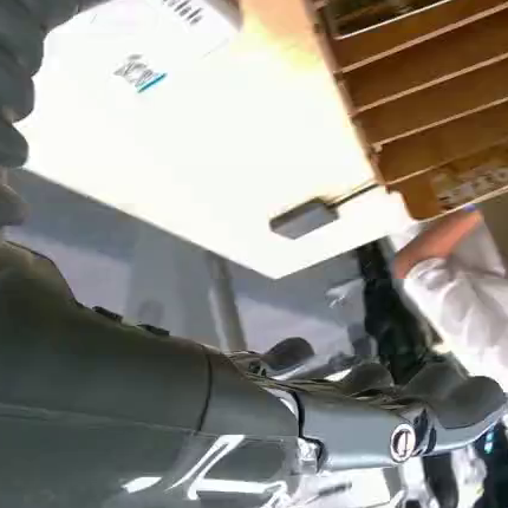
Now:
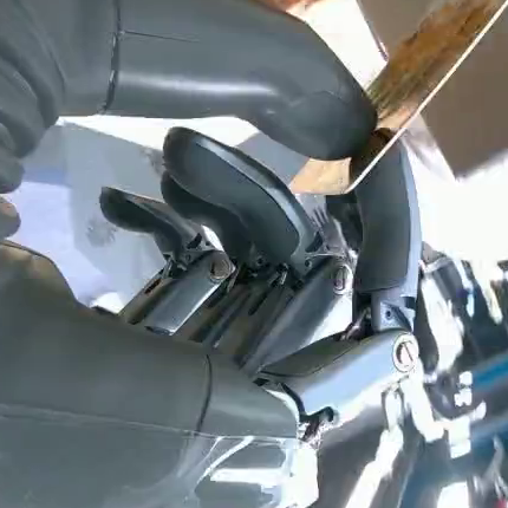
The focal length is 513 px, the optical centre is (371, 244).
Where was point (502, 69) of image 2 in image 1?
out of view
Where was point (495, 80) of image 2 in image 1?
out of view
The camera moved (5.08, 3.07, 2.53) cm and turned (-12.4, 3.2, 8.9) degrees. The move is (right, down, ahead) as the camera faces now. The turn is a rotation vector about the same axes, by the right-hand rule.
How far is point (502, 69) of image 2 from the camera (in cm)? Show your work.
In image 1: out of view, so can't triangulate
Depth ≈ 35.1 cm
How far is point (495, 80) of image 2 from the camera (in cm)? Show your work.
In image 1: out of view, so can't triangulate
Depth ≈ 35.1 cm
